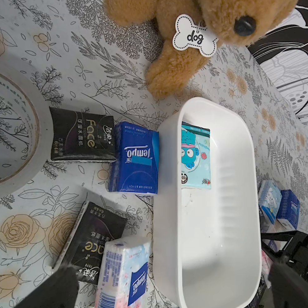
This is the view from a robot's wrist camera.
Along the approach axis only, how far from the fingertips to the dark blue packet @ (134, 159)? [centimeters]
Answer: Something like 14.4 cm.
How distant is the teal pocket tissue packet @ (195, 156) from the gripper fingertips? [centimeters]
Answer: approx 16.6 cm
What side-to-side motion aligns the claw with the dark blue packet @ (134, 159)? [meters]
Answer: 0.038 m left, approximately.
